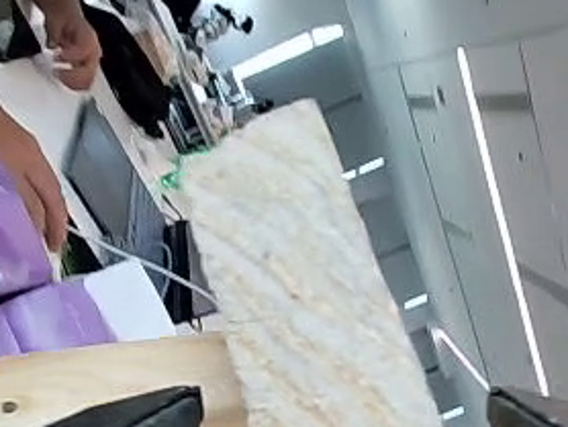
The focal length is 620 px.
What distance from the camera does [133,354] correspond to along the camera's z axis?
121 millimetres

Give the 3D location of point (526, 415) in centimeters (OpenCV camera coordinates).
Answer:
(3.1, 2.6, 7.4)

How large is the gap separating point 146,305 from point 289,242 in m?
0.416

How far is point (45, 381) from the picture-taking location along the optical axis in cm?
11.8

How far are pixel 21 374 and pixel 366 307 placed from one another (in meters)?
0.069

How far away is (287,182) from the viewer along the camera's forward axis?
4.45 inches

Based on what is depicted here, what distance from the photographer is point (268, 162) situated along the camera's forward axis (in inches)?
4.56

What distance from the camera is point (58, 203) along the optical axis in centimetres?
50.8

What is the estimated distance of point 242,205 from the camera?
0.366ft

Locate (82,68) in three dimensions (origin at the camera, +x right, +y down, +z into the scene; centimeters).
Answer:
(-25.8, -17.8, 89.8)

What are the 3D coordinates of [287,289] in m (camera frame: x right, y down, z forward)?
(0.000, 0.012, 0.101)

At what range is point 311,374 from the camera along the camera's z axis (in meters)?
0.092

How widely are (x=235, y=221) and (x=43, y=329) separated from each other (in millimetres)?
352

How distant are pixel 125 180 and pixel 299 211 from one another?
863 mm

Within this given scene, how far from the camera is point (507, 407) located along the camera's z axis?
8.1cm

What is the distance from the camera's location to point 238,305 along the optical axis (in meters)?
0.101

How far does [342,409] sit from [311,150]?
0.049 m
